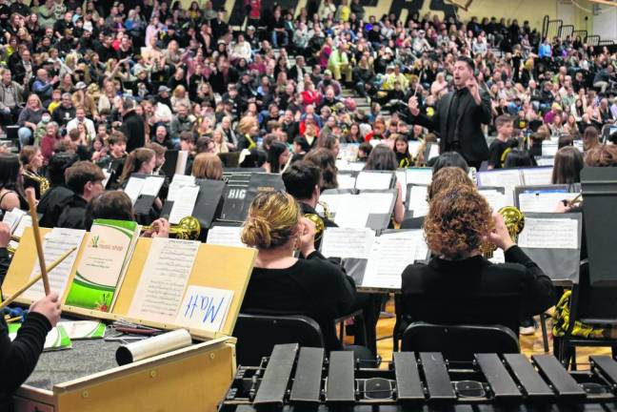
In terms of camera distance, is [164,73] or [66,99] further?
[164,73]

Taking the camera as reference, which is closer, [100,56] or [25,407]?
[25,407]

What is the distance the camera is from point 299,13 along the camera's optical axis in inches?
915

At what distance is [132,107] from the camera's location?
1182 cm

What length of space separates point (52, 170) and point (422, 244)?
3.25 metres

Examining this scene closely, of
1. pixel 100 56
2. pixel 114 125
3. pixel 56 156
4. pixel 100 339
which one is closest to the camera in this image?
pixel 100 339

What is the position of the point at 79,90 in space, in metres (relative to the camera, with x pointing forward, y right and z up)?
(13.25, -3.87, 1.96)

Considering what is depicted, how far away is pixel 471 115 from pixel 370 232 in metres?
3.07

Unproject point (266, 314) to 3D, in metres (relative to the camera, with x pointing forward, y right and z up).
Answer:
(3.10, -0.17, -0.43)

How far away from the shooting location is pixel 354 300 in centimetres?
329

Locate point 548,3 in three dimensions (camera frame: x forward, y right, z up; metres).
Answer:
(29.31, 9.00, 7.57)

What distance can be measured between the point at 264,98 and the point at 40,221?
37.7 ft

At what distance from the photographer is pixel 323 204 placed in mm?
5508

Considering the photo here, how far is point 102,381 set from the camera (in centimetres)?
235

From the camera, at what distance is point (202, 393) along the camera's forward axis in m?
2.71

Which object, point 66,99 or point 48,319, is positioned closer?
point 48,319

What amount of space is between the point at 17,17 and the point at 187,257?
45.0ft

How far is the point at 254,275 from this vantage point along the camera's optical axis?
10.4 feet

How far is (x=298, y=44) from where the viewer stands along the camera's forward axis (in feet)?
67.7

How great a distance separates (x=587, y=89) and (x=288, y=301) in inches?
896

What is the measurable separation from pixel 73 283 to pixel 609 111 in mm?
19174

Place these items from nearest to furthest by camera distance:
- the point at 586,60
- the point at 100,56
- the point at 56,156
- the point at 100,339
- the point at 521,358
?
the point at 521,358 < the point at 100,339 < the point at 56,156 < the point at 100,56 < the point at 586,60

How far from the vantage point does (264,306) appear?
3129 millimetres
